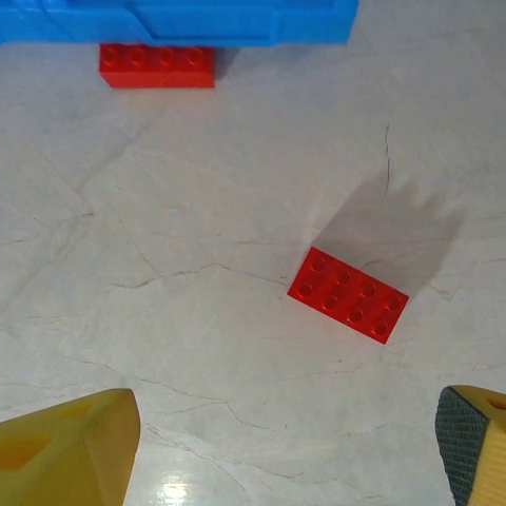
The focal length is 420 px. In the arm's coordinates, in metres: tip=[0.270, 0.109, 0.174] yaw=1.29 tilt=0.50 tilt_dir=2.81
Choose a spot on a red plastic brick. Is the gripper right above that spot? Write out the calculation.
Red plastic brick: at (327, 285)
Going straight down, the gripper lands at: (280, 322)
Offset right in the picture ~ 0.027 m
Offset up in the picture ~ 0.023 m
Picture right, in the arm's axes = (cos(yaw), sin(yaw)) = (cos(1.29), sin(1.29)) = (0.277, 0.961)
Picture up, in the arm's axes = (-sin(yaw), cos(yaw)) = (-0.961, 0.277)
Move = offset right * picture right + offset up * picture up = 0.027 * (0.277, 0.961) + 0.023 * (-0.961, 0.277) = (-0.015, 0.032) m
Target = tip + move = (0.270, 0.109) + (-0.015, 0.032) = (0.255, 0.141) m
Distance to move = sqrt((-0.015)**2 + 0.032**2) = 0.035 m
Lined up (within 0.02 m)? 0.035 >= 0.02, so no
